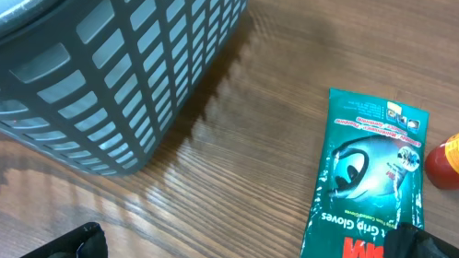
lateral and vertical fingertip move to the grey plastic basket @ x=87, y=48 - 88 millimeters to the left, 42 millimeters up
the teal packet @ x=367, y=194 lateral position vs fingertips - 140 millimeters to the right
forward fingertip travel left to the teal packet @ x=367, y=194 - 216 millimeters
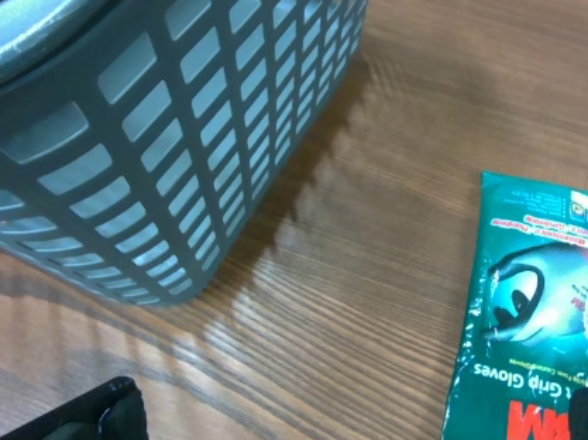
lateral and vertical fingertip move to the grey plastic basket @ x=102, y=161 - 98 millimeters to the left, 23 millimeters up
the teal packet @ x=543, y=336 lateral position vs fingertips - 139 millimeters to the right
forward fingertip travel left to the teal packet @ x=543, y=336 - 215 millimeters
